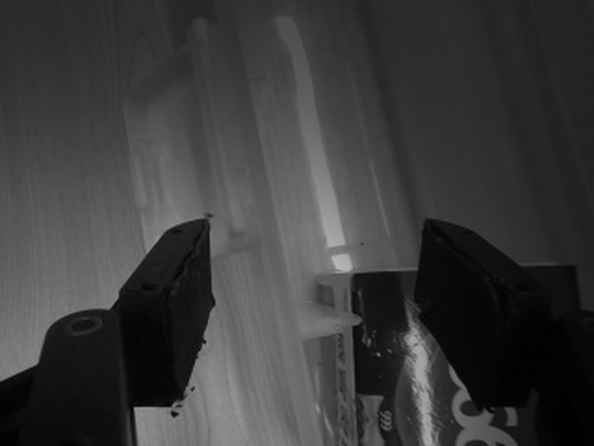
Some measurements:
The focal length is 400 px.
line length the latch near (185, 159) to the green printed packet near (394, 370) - 3.9 inches
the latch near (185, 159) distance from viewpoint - 5.5 inches
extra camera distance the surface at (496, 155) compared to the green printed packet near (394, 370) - 3.9 inches
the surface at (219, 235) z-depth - 3.9 inches
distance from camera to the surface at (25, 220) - 7.5 inches
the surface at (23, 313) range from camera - 7.3 inches
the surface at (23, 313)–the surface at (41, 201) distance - 2.1 inches
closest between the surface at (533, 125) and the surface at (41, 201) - The surface at (41, 201)
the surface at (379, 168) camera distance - 8.4 inches
